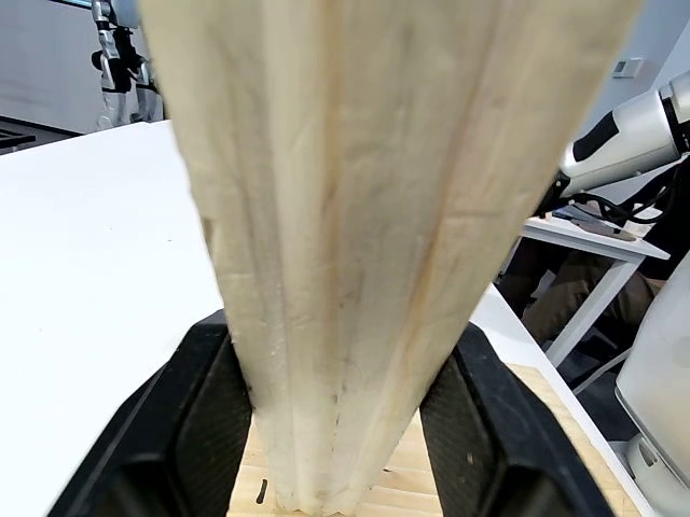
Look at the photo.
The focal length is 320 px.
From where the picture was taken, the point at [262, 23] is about 3.2 centimetres away.
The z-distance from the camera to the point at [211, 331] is 6.8 centimetres.
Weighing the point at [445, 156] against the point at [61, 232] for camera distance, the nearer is the point at [445, 156].
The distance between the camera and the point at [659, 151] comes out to 29.8 centimetres.
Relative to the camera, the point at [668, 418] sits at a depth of 22.5 centimetres.
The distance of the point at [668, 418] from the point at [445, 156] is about 30.3 centimetres.
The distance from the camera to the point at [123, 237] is 31.7 centimetres.
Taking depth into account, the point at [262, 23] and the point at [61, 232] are 36.3 centimetres apart.
